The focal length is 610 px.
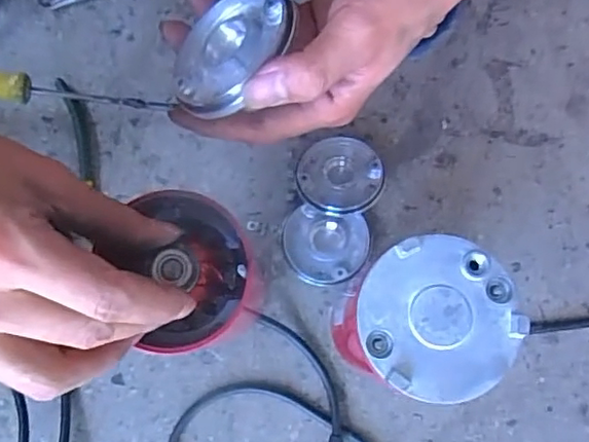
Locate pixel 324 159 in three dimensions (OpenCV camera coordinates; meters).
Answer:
(0.026, -0.052, 0.523)

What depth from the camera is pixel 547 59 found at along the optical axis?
22.23 inches

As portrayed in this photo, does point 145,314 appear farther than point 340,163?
No

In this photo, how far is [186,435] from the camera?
493 millimetres

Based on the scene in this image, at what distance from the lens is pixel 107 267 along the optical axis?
0.23 meters

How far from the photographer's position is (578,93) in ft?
1.83

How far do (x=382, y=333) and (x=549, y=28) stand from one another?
16.70 inches

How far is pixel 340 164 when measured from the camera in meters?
0.52

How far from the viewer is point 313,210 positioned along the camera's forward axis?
20.33 inches

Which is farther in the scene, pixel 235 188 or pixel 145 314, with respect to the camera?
pixel 235 188

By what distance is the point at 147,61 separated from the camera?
1.821ft

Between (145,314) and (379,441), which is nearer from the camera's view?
(145,314)

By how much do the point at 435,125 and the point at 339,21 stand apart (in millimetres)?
296

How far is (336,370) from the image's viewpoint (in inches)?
19.91

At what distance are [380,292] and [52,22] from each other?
444 millimetres

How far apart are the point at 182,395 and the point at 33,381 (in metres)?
0.28

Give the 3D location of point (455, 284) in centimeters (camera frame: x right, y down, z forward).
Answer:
(7.4, 2.9, 28.1)

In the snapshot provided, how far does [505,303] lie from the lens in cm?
28.0

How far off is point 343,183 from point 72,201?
0.30m

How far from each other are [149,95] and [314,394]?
0.30 metres

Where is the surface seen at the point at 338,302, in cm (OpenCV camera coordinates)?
(3.7, 6.9, 51.3)
